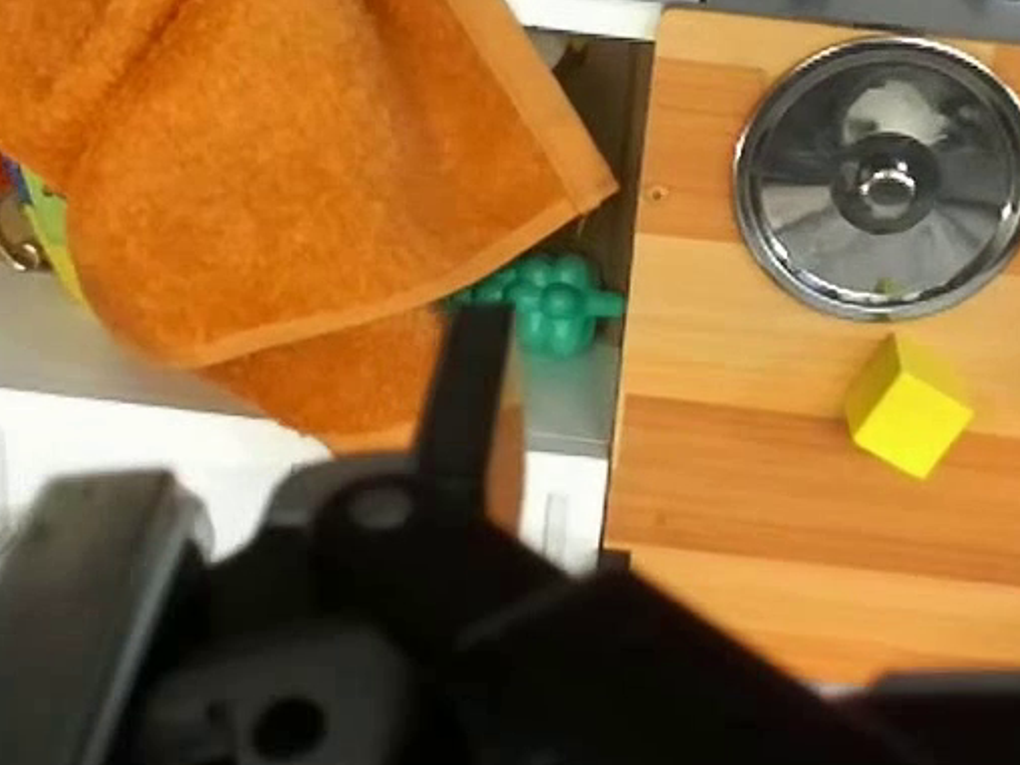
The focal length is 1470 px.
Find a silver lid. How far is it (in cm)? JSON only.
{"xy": [884, 147], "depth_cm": 47.6}
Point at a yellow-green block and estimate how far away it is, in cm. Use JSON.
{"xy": [910, 414], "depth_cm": 49.0}
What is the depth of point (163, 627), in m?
0.099
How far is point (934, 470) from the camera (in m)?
0.516
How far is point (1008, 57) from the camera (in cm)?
47.1
